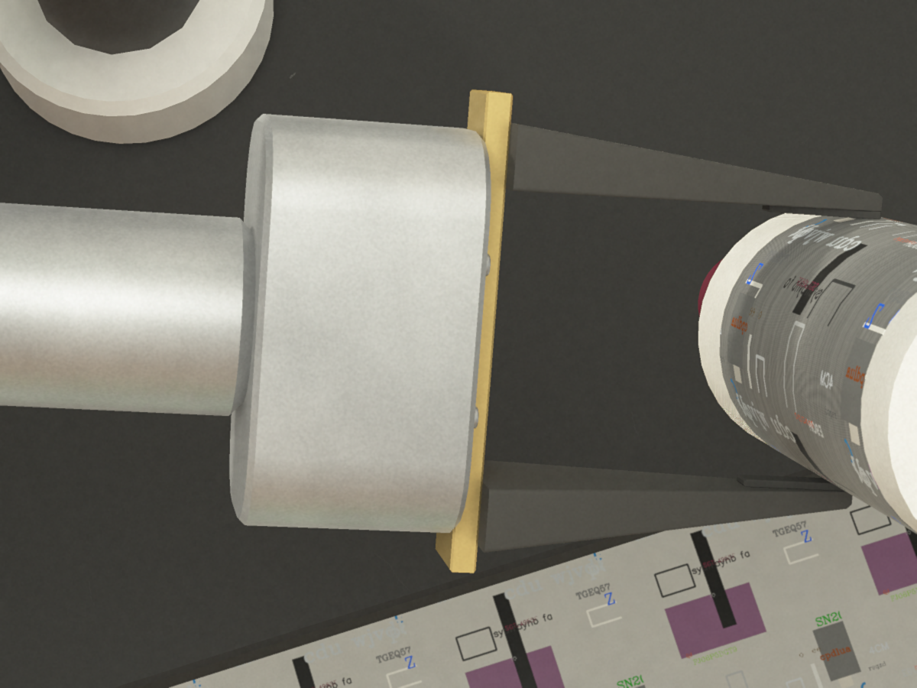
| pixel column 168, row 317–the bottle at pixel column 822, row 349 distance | 13.9cm |
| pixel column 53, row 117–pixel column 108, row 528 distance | 15.0cm |
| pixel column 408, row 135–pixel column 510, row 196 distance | 31.7cm |
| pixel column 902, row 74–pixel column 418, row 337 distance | 38.8cm |
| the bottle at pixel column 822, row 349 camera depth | 46.5cm |
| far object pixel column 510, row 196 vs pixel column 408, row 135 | Pixel column 510, row 196 |
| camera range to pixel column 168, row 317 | 47.1cm |
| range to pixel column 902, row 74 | 81.0cm |
